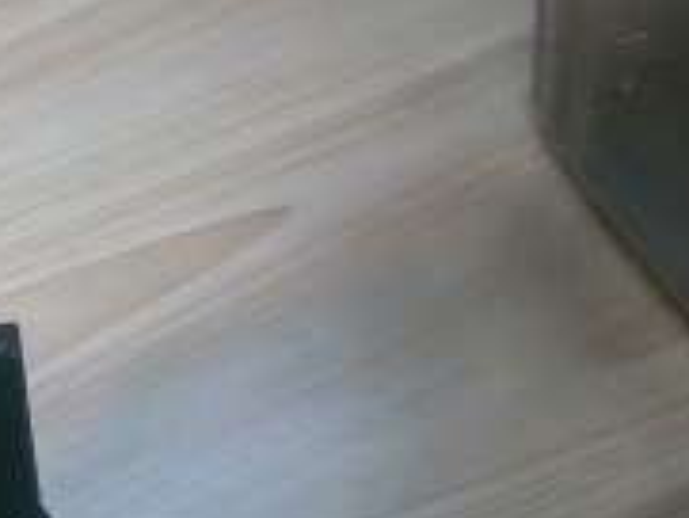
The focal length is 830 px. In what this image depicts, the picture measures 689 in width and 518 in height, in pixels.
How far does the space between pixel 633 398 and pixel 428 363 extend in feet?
0.11

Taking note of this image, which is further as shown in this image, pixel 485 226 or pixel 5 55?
pixel 5 55

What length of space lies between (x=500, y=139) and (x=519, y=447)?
0.06m

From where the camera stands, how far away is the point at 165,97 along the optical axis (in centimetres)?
17.9

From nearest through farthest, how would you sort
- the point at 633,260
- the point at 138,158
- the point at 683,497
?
the point at 683,497 < the point at 633,260 < the point at 138,158

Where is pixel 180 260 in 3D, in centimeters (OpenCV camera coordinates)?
(-3.1, 0.1, 15.7)

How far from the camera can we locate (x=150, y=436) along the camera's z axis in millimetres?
139

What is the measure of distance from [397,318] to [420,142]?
40 millimetres

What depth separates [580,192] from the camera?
6.25 inches

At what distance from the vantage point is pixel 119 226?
16.2 cm

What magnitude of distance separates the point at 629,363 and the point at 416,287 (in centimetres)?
3.9

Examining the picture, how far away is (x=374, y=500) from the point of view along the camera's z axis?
13.0 cm

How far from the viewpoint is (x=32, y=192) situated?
16.9 centimetres

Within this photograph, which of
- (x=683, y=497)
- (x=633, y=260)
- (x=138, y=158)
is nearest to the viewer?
(x=683, y=497)

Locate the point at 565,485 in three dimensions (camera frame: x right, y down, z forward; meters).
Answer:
(0.035, 0.036, 0.129)

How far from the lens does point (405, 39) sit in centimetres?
18.3

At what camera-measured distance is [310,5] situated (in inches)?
7.53

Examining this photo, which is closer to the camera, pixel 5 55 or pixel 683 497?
pixel 683 497

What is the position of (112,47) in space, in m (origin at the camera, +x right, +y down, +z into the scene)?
(-0.051, -0.047, 0.189)

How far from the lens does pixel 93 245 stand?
0.526 ft

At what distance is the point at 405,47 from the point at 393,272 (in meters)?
0.06

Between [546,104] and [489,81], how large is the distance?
0.57 inches
